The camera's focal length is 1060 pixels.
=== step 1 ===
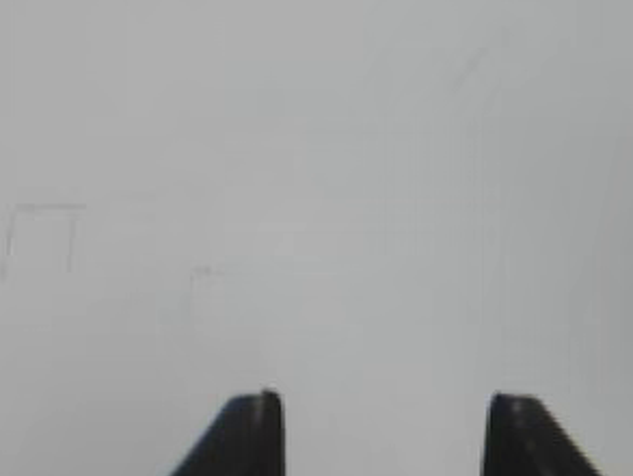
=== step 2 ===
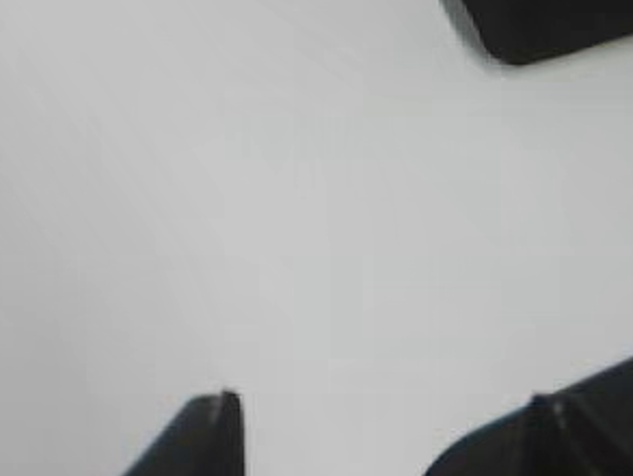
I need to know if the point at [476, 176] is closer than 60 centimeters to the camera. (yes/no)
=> Yes.
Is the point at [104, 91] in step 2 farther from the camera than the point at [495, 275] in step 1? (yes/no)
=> No.
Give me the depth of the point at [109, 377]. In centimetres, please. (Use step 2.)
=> About 29.8 centimeters.
